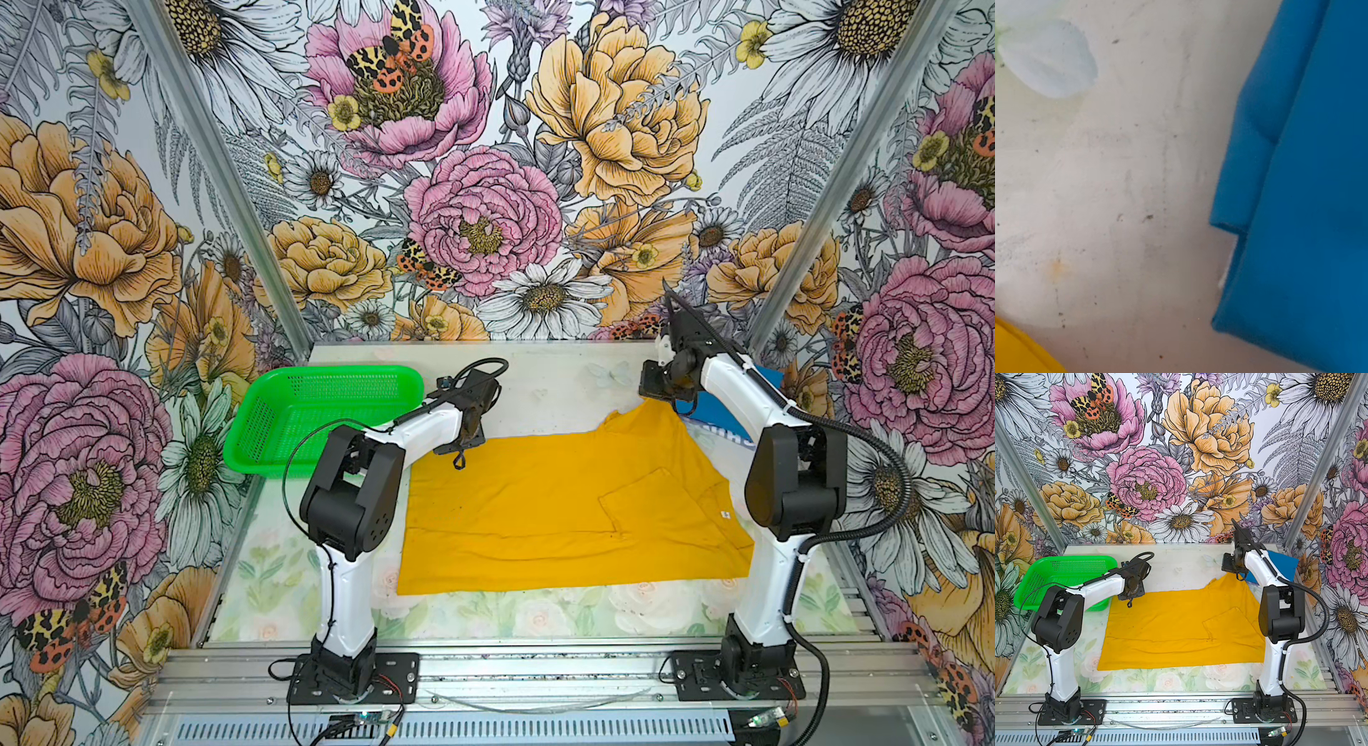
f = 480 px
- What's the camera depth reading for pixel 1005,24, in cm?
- 20.6 centimetres
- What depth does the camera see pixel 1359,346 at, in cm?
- 16.6 centimetres
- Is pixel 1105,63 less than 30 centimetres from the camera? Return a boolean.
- True
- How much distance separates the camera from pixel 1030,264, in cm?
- 19.6 centimetres
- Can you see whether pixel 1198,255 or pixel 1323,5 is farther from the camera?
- Pixel 1198,255
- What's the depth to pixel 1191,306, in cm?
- 20.0 centimetres
